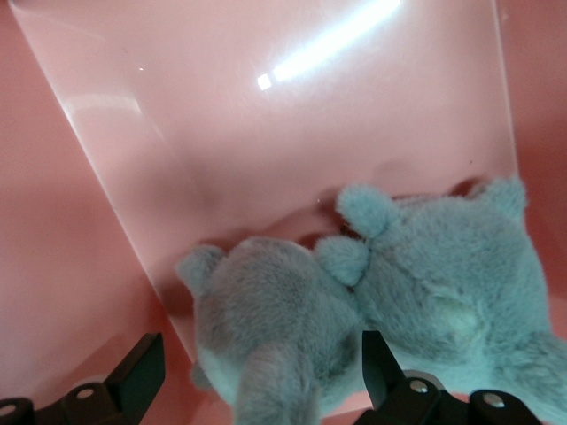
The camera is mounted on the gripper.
gap between jaw tips and the plush @ <439, 274> (centimetres)? Answer: Roughly 8.5 centimeters.
